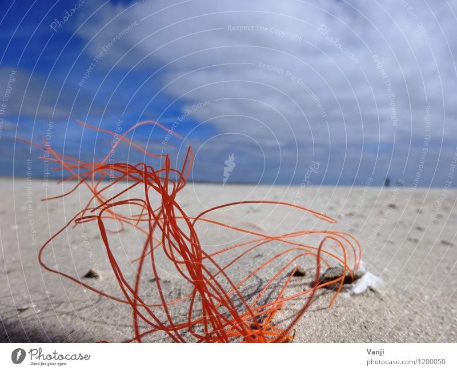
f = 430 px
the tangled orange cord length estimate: 23.8cm
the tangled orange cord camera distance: 27.6cm
